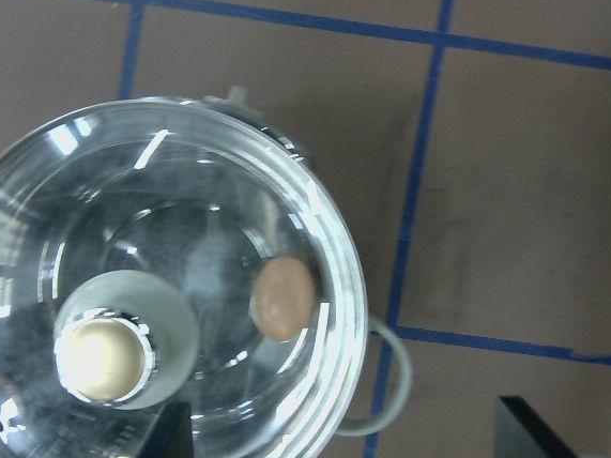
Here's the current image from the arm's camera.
Q1. What's the depth to the point at <12, 60> (centimetres)? Just the number.
A1. 38.6

Q2. Find the distance between the point at <474, 339> and the camera. (in centimetres) Just the number.
A2. 40.1

Q3. In the actual world, the point at <12, 60> is how far from the point at <515, 416> (centimetres)? Just the number.
A3. 42.4

Q4. Quick one: the point at <67, 184> or the point at <436, 135>, which is farther out from the camera?
A4. point at <436, 135>

Q5. What is the depth value of the point at <439, 429> (centimetres)? Just the number.
A5. 40.7

Q6. which of the point at <121, 376> and the point at <515, 416> does the camera see from farther away
A6. point at <121, 376>

Q7. How far apart, point to point, are the point at <436, 135> and the point at <121, 376> (centimetres)? Just the number.
A7. 28.3

